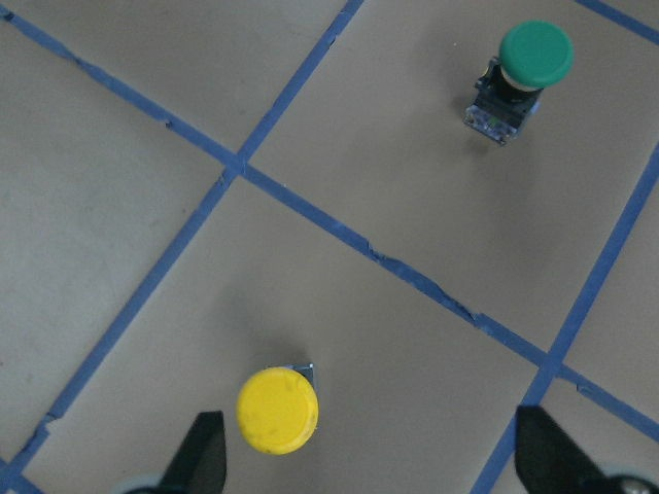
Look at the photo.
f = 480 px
To grasp the cap near <278, 400>, the gripper must open about 4 centimetres.
The distance between the lens and the cap near <278, 400> is 22 centimetres.
